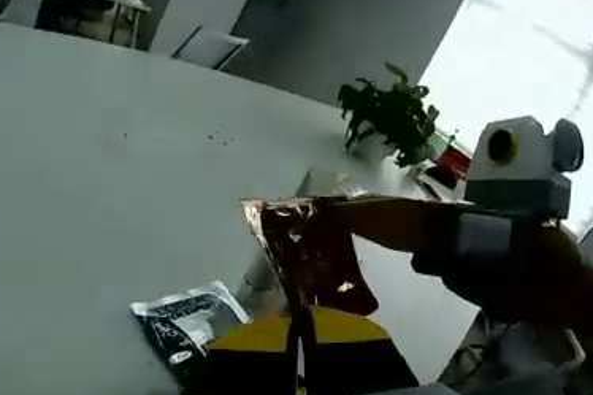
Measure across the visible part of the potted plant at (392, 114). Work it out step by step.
Actual span ≈ 35.4 cm
Edges: (338, 97), (434, 127)
Span in the image = √((434 − 338)² + (127 − 97)²) = 101 px
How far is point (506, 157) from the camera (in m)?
0.195
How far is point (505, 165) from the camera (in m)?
0.195
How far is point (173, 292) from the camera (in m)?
0.321
